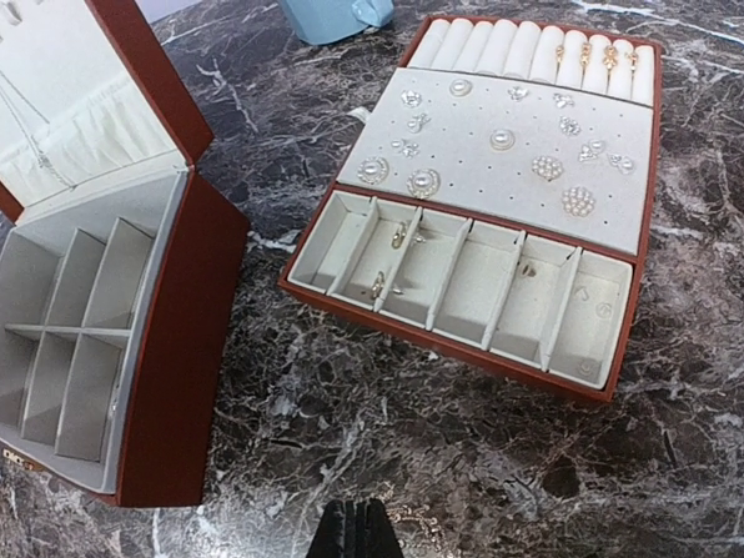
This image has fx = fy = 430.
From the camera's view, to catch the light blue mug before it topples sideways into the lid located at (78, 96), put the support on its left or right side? left
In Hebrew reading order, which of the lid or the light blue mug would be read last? the lid
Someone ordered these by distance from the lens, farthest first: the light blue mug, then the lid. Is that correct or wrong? correct
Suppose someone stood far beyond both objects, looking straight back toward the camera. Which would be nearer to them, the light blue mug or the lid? the light blue mug
